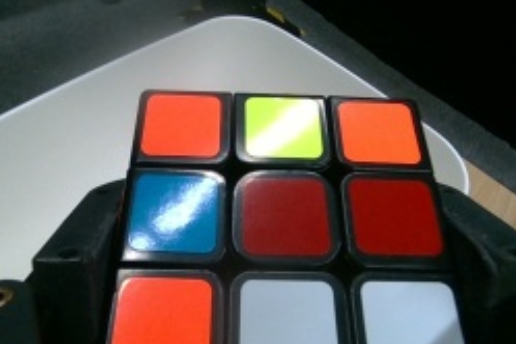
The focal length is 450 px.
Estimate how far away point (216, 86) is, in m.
0.315
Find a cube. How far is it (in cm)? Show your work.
Location: (289, 239)
Edges: (112, 249), (452, 259)
Span in the image = sqrt((452 - 112)^2 + (259 - 249)^2) = 340 px
True span ≈ 6.0 cm
Distance = focal length * true span / span in the image = 450 * 6.0 / 340 = 7.9 cm
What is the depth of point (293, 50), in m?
0.281
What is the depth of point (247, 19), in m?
0.283
